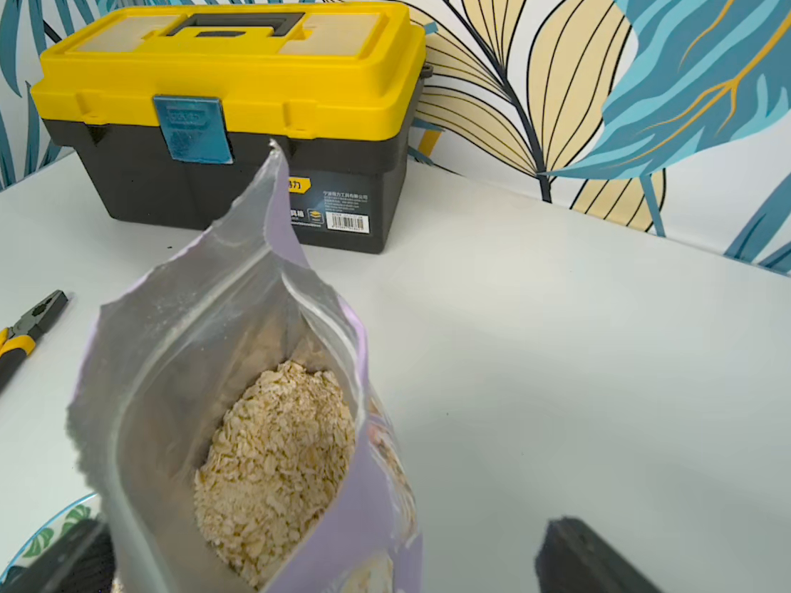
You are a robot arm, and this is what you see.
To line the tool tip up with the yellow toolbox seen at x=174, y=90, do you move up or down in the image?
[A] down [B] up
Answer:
B
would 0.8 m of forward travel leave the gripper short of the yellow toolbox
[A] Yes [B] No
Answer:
B
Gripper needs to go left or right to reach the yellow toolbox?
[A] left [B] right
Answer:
A
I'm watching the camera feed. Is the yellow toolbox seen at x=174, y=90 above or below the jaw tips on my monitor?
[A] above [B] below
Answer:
A
